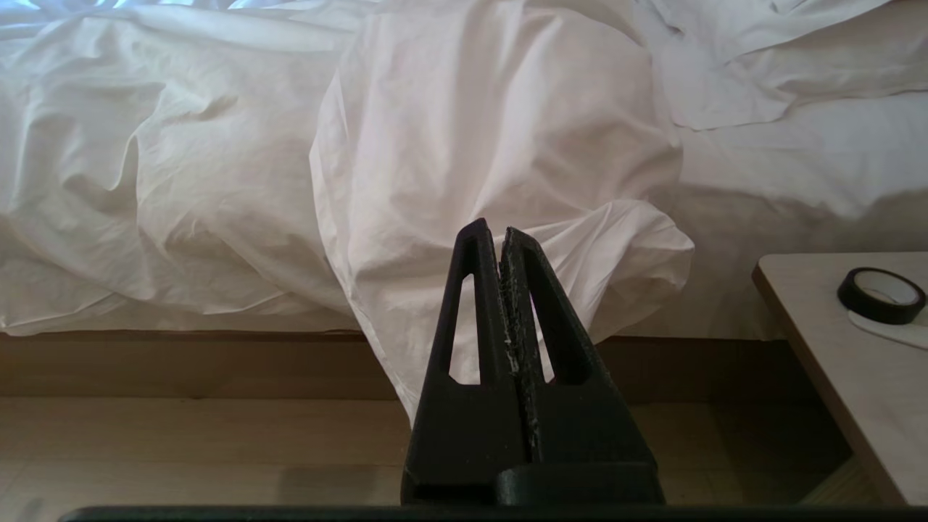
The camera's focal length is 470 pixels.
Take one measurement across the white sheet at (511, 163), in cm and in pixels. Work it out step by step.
True span ≈ 31.3 cm
Edge pixels: (323, 241), (655, 105)
Span in the image = √((655 - 323)² + (241 - 105)²) = 359 px
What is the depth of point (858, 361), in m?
0.391
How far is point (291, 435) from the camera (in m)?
0.859
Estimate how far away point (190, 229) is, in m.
0.476
